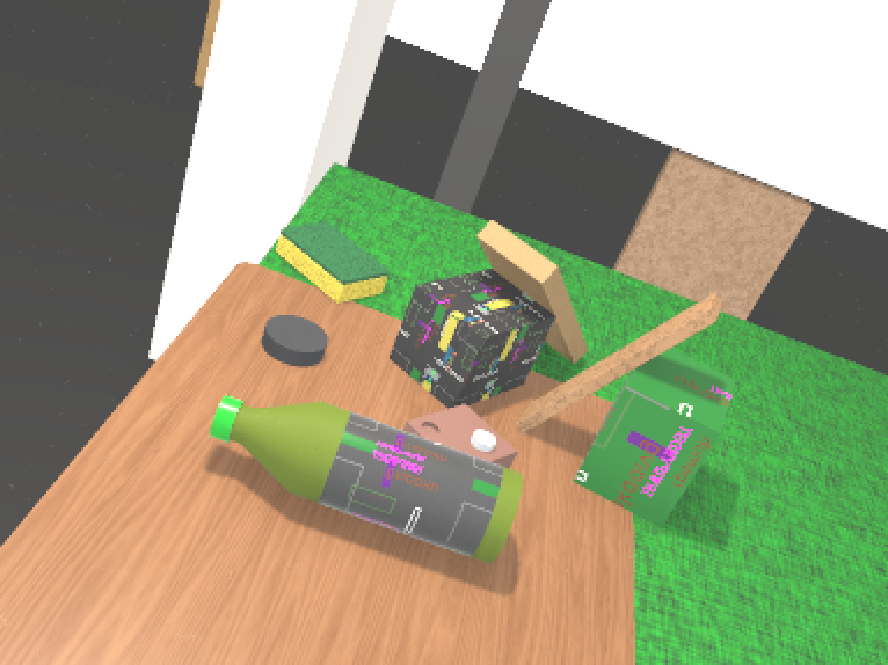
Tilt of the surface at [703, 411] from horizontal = 1°
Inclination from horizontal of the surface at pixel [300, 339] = 2°
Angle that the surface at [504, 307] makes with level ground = 0°
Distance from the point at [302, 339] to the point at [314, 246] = 146 millimetres
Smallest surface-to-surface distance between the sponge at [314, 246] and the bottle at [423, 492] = 229 millimetres
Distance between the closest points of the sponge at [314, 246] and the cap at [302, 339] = 71 millimetres
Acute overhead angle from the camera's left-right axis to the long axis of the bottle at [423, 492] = 7°
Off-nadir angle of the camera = 61°
